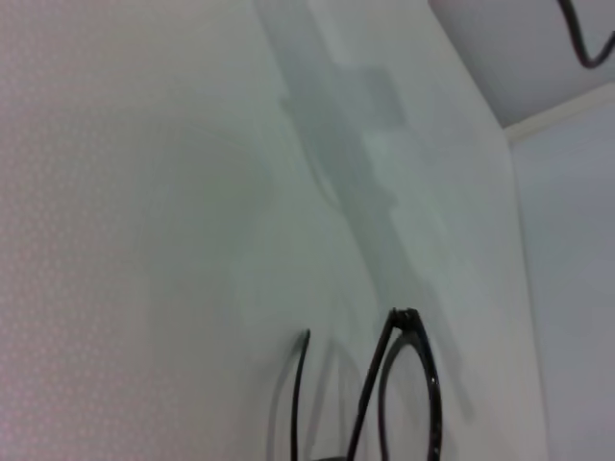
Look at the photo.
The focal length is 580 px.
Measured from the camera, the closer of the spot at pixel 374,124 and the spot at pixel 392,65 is the spot at pixel 374,124.
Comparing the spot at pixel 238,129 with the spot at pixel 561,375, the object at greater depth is the spot at pixel 561,375.
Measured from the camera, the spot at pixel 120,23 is 19 centimeters away.
